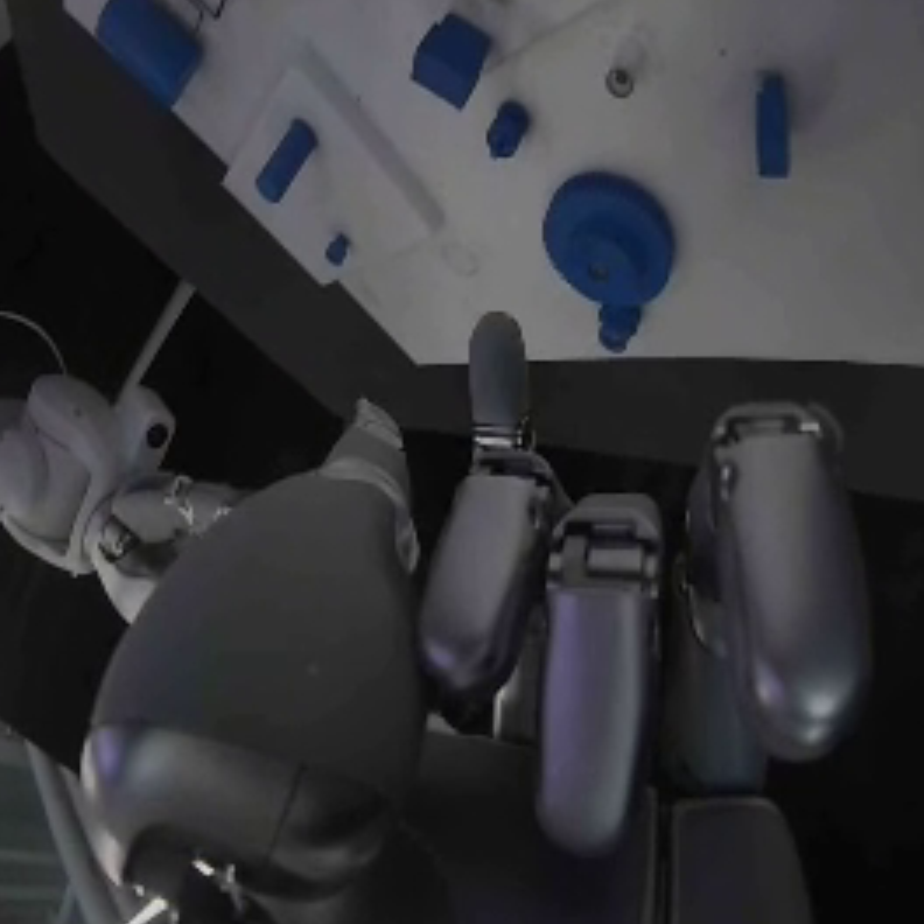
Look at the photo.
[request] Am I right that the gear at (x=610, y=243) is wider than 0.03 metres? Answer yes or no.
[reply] yes
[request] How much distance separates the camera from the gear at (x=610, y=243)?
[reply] Looks like 18.7 centimetres.
